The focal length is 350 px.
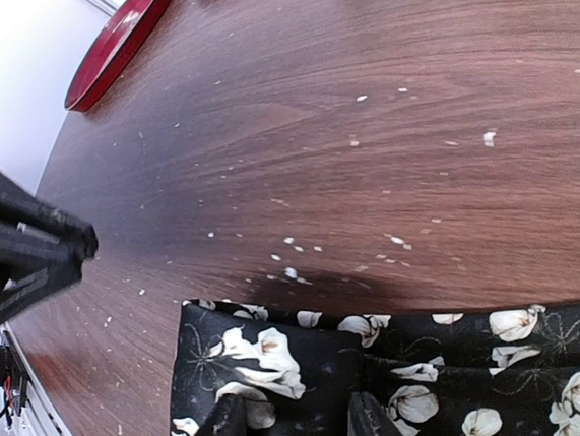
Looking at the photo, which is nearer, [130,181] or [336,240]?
[336,240]

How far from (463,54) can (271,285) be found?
14.1 centimetres

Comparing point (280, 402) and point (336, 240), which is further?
point (336, 240)

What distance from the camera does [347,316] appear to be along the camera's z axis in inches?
5.03

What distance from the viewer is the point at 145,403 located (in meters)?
0.181

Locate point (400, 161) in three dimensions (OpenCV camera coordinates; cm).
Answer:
(4.6, -2.4, 13.8)

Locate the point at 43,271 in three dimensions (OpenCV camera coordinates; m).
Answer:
(-0.111, 0.024, 0.127)

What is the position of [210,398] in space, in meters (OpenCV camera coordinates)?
(-0.024, 0.056, 0.094)

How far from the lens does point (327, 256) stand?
0.144 metres

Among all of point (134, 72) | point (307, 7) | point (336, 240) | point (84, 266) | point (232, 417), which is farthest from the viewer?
point (134, 72)

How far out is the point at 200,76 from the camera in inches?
10.52

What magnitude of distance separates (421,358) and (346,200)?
73mm

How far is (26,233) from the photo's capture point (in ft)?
0.392

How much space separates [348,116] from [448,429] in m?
0.140

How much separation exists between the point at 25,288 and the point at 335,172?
157mm

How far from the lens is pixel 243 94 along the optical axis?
0.723 ft

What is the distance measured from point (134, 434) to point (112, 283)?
11.8 centimetres

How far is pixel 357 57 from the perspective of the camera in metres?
0.172

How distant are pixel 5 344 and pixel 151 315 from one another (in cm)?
45.6

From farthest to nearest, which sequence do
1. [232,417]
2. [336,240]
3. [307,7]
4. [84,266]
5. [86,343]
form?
[84,266] > [86,343] > [307,7] > [336,240] > [232,417]

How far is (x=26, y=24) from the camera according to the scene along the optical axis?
514 millimetres

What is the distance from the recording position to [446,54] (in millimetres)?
141

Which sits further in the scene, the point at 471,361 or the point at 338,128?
the point at 338,128
